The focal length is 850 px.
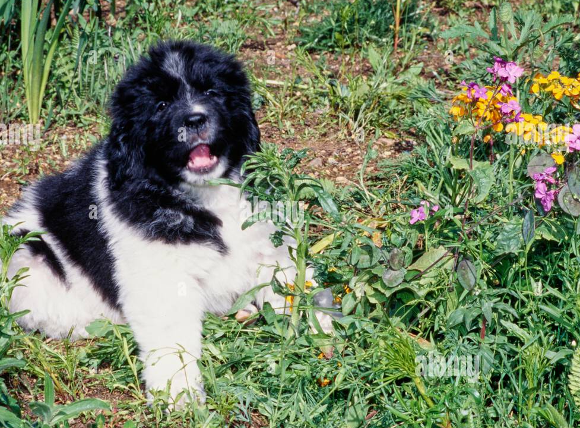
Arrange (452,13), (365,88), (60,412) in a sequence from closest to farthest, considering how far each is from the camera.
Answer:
(60,412), (365,88), (452,13)

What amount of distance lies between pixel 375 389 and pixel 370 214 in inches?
52.4

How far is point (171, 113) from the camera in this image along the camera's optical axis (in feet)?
10.9

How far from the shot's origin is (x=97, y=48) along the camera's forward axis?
5052 mm

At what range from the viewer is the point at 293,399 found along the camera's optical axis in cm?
308

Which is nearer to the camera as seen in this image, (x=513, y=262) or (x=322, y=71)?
(x=513, y=262)

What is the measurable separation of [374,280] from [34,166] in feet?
8.03

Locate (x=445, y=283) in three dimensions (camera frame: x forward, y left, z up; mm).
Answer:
(3180, -580, -260)

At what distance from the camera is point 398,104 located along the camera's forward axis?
4868 millimetres

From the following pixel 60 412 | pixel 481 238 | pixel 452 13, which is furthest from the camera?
pixel 452 13

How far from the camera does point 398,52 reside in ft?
17.6

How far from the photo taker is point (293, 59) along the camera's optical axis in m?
5.42

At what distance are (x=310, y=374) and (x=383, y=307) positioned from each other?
0.38m

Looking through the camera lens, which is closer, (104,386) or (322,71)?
(104,386)

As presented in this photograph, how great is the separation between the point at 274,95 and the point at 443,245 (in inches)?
87.9

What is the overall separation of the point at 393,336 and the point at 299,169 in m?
1.71

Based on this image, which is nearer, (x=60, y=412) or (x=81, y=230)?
(x=60, y=412)

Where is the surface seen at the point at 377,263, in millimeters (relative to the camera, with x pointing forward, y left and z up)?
(3105, -320, -179)

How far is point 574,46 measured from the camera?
4511mm

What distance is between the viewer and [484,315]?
9.87 ft

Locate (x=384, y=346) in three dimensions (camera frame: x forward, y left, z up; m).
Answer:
(2.98, -0.33, -0.47)

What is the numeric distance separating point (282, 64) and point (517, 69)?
2.38 m

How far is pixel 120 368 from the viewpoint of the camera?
11.4ft
